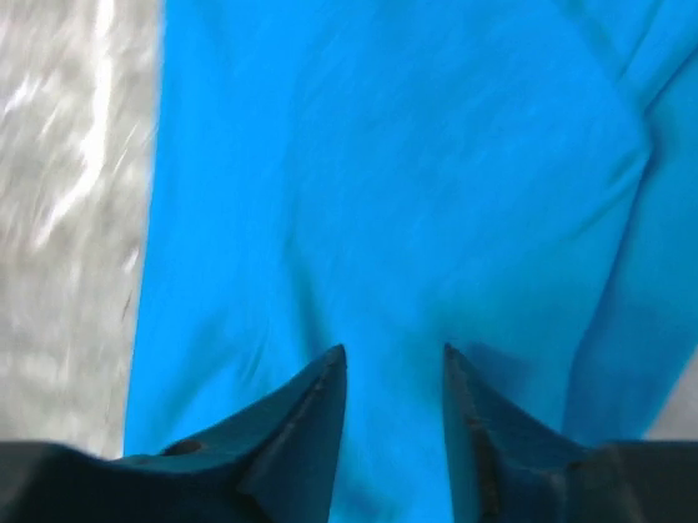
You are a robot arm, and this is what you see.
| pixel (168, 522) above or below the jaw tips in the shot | Below. |
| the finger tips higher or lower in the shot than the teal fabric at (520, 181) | Lower. |
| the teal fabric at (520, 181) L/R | Right. |
